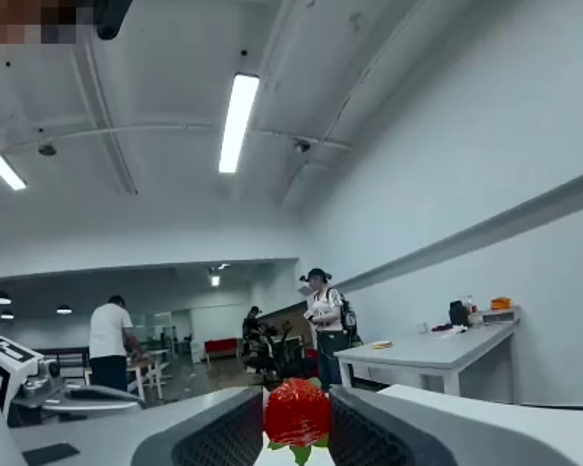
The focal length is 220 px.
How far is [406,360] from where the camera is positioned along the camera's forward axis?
93.3 centimetres

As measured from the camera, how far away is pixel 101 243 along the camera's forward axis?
2.77 meters

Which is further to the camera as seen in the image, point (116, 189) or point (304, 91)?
point (116, 189)

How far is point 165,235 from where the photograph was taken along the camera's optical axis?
3151 millimetres

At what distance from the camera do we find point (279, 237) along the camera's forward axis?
12.525 ft

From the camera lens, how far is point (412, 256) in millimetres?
2023

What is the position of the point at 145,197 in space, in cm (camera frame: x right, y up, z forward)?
(-234.6, 63.8, 326.1)

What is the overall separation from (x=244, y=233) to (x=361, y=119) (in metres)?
2.37

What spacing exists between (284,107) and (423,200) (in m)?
1.80

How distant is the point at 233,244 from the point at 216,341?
3.38m

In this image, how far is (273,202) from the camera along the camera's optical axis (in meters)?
4.07

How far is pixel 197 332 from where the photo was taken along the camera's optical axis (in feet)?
16.99

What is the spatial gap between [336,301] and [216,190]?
2711 mm

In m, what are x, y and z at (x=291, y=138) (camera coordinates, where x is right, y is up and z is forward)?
(-0.002, 1.090, 2.502)

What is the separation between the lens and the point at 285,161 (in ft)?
10.74

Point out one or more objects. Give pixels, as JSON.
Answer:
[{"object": "strawberry", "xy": [298, 415]}]

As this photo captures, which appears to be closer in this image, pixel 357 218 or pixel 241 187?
pixel 357 218
